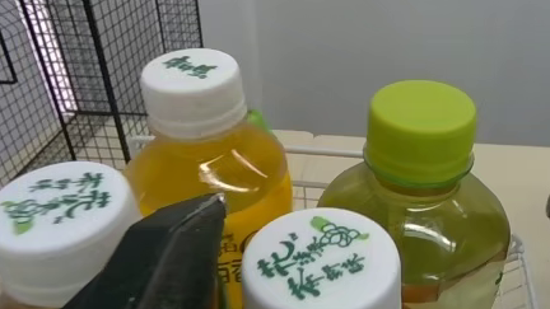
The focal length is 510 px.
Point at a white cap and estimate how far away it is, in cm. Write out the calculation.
Pixel: (320, 267)
Opposite edges: (245, 295), (400, 295)
Size in the image = 400 - 245 = 155 px
Actual size ≈ 2.9 cm
Depth = focal length × actual size / size in the image = 510 × 2.9 / 155 = 9.5 cm
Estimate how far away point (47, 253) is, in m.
0.097
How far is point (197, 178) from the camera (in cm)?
15.5
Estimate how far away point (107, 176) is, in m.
0.116
